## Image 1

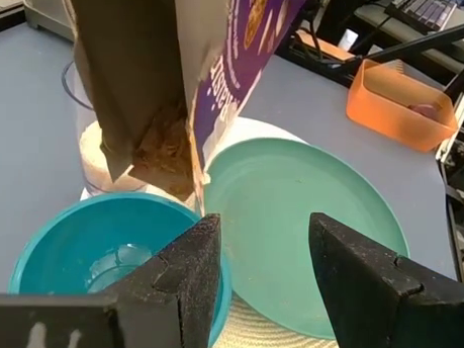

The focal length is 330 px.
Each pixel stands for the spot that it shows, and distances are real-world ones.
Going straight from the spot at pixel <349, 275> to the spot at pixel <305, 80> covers 68.4 centimetres.
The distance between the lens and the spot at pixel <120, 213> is 29.6 centimetres.
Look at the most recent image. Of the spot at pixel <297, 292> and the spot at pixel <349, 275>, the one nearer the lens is the spot at pixel <349, 275>.
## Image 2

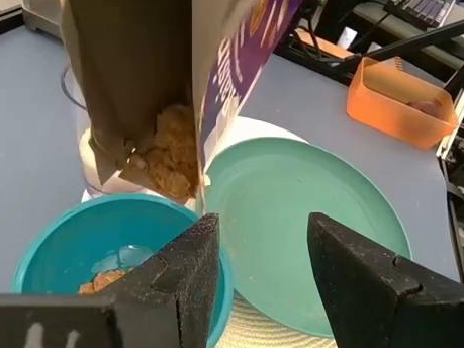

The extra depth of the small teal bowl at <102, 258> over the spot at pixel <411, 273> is 23.9 centimetres.
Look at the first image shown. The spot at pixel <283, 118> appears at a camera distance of 58.3 centimetres.
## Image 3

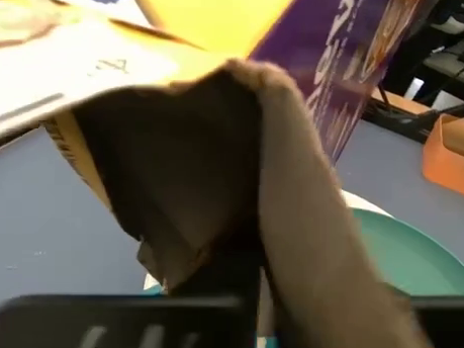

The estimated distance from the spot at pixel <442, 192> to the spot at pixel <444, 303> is 63.9 centimetres.
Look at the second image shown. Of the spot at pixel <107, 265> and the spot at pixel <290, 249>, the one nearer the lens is the spot at pixel <107, 265>.
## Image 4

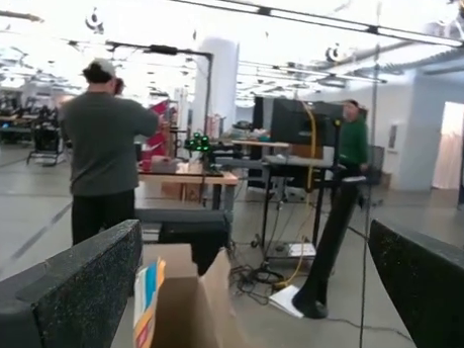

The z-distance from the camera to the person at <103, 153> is 191.2 centimetres.
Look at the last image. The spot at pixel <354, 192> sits 226.0 centimetres from the camera.
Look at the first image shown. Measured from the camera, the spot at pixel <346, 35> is 103.1 centimetres away.
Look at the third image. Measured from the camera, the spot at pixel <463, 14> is 32.9 centimetres away.
